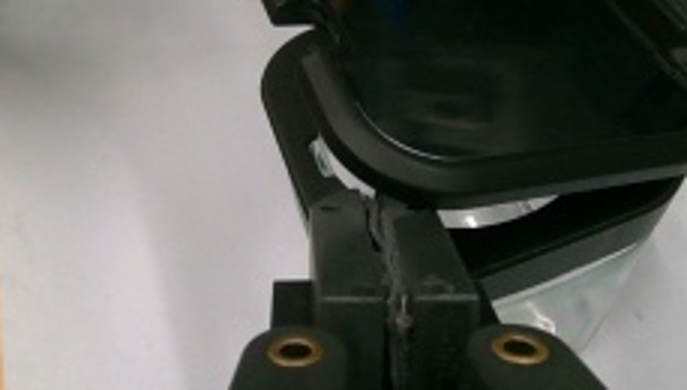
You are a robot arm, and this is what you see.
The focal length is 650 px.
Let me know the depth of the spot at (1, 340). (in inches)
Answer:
8.3 inches
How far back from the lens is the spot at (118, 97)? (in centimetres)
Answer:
26.3 centimetres
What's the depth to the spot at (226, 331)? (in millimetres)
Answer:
204 millimetres
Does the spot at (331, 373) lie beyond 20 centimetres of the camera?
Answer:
no
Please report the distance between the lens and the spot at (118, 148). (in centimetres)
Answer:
24.9 centimetres
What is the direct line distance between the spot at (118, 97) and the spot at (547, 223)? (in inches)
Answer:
7.9 inches
